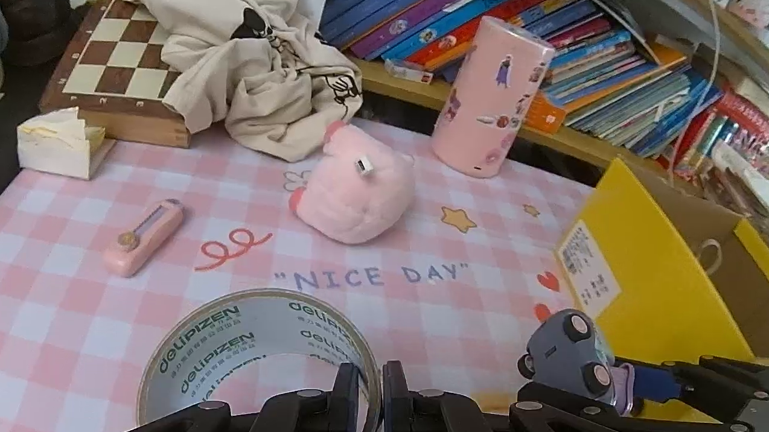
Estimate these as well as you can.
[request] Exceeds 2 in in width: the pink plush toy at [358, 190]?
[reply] yes
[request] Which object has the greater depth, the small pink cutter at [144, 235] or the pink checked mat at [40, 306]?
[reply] the small pink cutter
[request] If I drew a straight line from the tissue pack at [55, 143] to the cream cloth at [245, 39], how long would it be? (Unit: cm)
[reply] around 18.1 cm
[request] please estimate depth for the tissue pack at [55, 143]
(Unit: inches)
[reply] around 11.1 in
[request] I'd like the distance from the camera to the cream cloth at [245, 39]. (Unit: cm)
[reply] around 34.0 cm
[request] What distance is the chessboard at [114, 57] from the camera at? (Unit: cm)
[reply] around 32.5 cm
